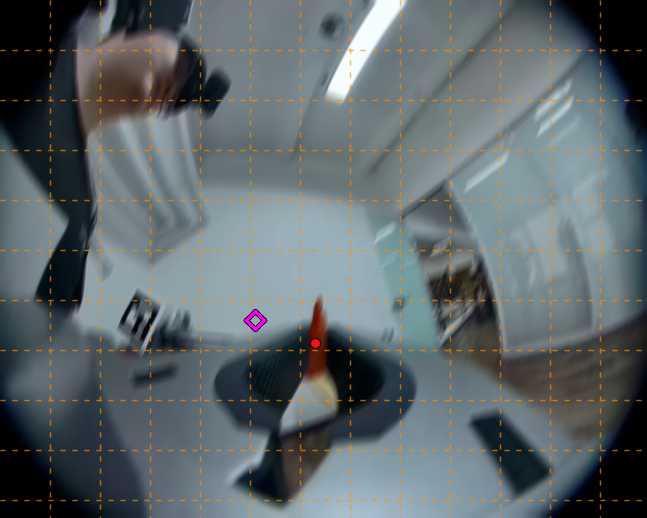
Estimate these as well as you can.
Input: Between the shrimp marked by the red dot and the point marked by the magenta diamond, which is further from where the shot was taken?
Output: The point marked by the magenta diamond
